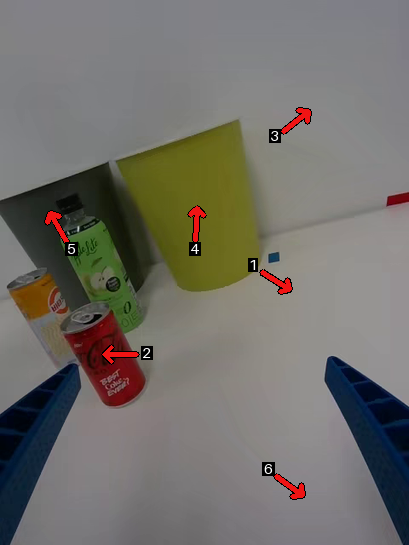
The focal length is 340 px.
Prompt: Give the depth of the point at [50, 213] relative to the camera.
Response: approx. 0.484 meters

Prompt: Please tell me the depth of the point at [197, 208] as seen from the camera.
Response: approx. 0.466 meters

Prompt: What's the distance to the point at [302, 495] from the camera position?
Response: approx. 0.226 meters

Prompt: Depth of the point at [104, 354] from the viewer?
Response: approx. 0.324 meters

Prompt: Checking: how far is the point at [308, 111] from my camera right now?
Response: approx. 0.549 meters

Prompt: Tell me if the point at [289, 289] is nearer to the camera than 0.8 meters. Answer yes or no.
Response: yes

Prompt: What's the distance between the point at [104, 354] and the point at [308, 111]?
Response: approx. 0.494 meters

